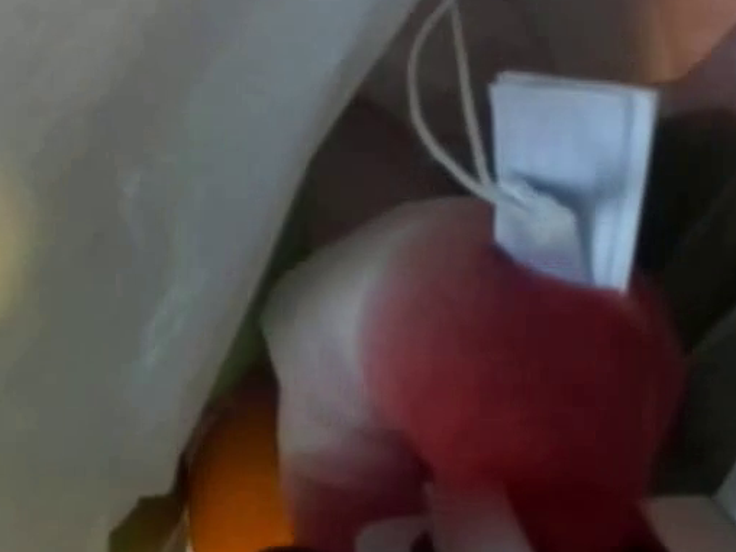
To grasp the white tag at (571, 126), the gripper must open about 0.018 m.
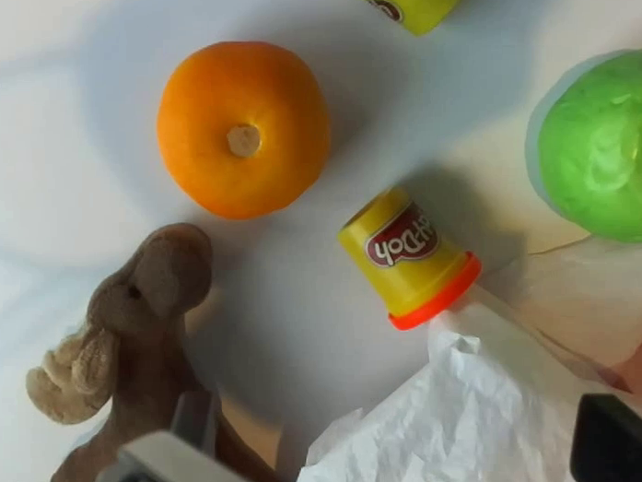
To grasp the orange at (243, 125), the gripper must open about 0.073 m.
